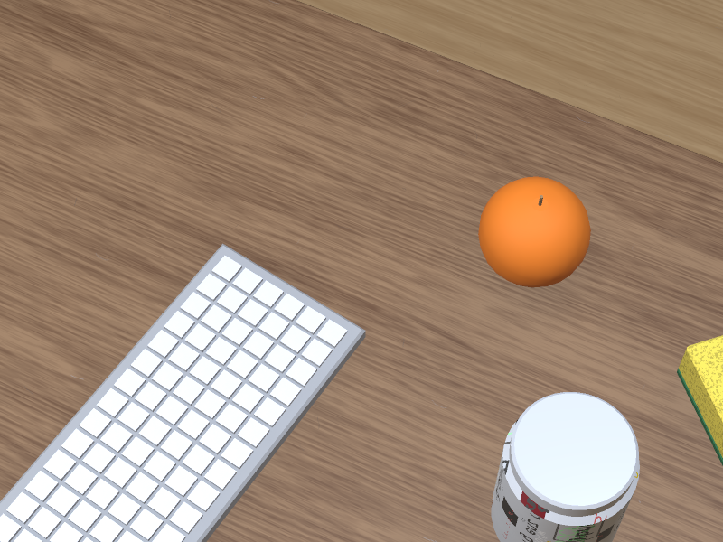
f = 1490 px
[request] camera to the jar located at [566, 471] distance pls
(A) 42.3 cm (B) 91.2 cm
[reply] (B) 91.2 cm
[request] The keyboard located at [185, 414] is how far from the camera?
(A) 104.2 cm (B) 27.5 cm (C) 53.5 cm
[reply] (A) 104.2 cm
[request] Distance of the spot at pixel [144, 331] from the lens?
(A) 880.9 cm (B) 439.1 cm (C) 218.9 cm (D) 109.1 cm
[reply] (D) 109.1 cm
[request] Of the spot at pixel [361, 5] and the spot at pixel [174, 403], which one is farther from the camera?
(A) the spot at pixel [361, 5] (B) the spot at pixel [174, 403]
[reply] (A) the spot at pixel [361, 5]
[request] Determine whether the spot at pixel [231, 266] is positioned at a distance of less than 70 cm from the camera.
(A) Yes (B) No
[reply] (B) No
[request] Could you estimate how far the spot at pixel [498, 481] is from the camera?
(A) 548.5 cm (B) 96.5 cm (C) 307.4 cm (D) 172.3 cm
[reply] (B) 96.5 cm
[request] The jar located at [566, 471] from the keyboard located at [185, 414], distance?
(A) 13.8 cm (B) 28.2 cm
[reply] (B) 28.2 cm
